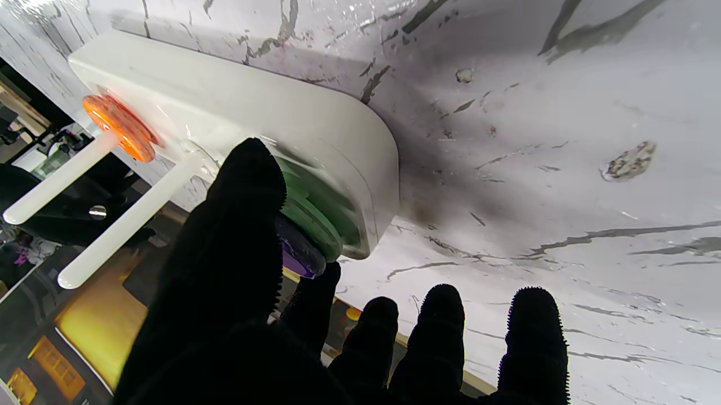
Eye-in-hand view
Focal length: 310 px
Query: what is distance of the point at <375, 243> to the camera
Result: ~13.8 centimetres
Query: Using depth, how far is the point at <128, 39> from the point at <69, 351>?
Result: ~116.0 centimetres
Query: how far is it the point at <20, 343> to the point at <375, 243>
Result: ~144.2 centimetres
Query: What is the depth value of the point at <339, 314>?
Result: ~74.6 centimetres
Query: closer one? the point at <633, 284> / the point at <128, 39>
Result: the point at <633, 284>
Query: Give an estimate of the distance between the point at <541, 314> and the point at <633, 284>.
Result: ~3.4 centimetres
Query: Need the farther of the point at <541, 314> and the point at <69, 351> from the camera.
Result: the point at <69, 351>
Query: So how far away from us is the point at <20, 343> in this picture?
Result: ~98.4 centimetres
